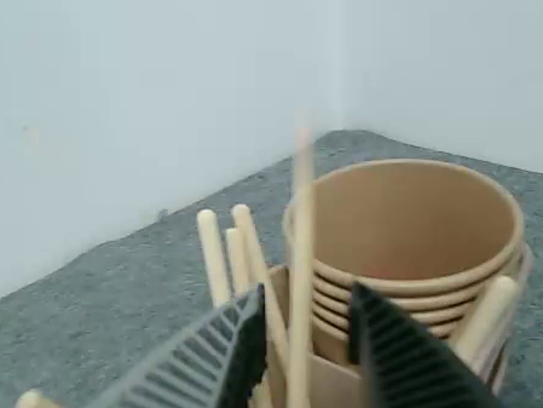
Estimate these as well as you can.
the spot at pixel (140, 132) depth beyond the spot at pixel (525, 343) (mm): 230
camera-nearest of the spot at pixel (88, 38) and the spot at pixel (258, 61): spot at pixel (88, 38)
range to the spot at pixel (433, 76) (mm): 653
